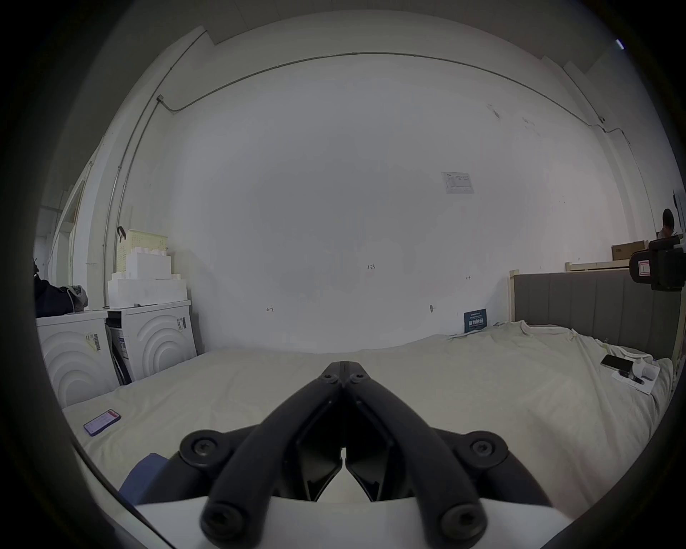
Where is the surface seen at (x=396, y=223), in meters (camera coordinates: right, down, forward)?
(0.315, -0.308, 1.161)

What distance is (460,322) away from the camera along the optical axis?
3.641 feet

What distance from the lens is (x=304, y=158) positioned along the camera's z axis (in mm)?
1212

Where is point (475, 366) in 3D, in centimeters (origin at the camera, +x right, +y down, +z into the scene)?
(50.3, 34.9, 61.6)

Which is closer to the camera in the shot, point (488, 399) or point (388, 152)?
point (488, 399)

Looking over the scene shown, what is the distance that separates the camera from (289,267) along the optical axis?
3.931 ft

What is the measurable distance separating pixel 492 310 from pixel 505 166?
1125 millimetres

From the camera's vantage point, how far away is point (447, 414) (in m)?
0.408

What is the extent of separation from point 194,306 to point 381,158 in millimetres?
1697

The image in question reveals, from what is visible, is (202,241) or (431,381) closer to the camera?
(431,381)

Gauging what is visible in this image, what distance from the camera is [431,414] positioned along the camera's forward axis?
428 mm

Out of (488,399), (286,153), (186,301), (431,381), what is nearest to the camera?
(488,399)

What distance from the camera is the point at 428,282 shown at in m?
1.137

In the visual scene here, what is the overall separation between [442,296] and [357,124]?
4.296 feet

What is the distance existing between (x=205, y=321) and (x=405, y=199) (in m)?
1.605

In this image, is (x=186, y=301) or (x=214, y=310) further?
(x=214, y=310)

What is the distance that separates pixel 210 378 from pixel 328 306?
0.741 m

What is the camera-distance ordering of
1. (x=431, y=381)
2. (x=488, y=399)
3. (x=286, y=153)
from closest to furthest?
(x=488, y=399) → (x=431, y=381) → (x=286, y=153)

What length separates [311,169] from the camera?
1206mm

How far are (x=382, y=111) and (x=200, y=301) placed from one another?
1970 millimetres

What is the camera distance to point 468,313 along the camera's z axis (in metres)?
1.108

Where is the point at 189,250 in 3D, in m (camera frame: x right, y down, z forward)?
(-1.188, -0.191, 1.267)

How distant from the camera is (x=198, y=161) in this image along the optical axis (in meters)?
1.289
